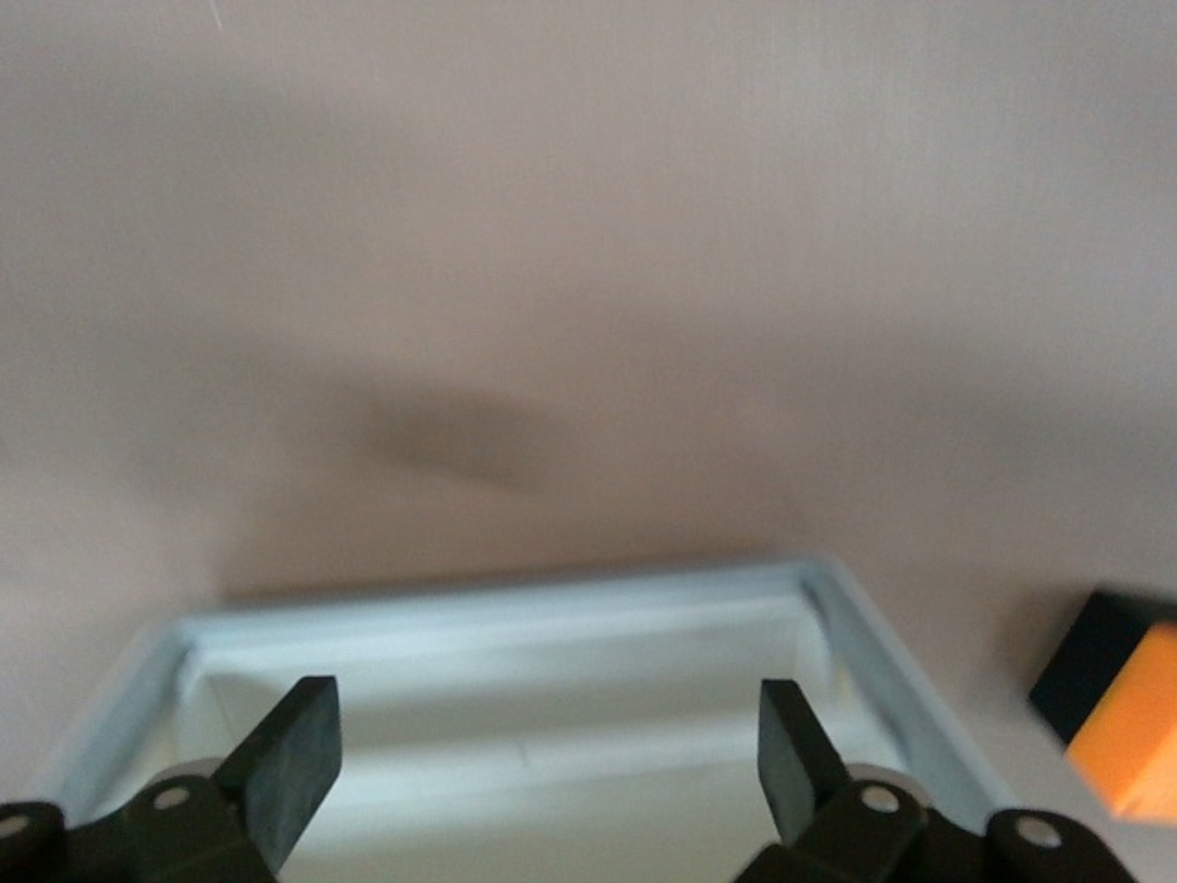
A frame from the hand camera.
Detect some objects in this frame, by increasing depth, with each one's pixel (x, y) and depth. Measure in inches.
white plastic tray: [91, 762], 8.9 in
orange and black block: [1109, 690], 12.5 in

